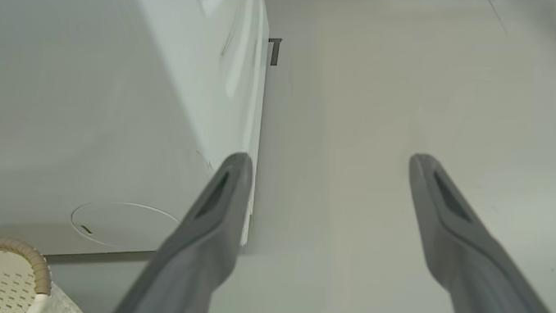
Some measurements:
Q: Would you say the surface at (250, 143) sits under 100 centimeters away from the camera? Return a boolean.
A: true
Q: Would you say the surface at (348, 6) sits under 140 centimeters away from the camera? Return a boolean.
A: true
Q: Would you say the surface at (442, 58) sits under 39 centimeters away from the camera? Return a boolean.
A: false
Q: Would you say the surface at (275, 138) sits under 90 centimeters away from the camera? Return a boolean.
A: true
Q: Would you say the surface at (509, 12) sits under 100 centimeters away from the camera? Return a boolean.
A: true
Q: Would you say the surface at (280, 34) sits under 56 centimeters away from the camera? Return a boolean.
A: false
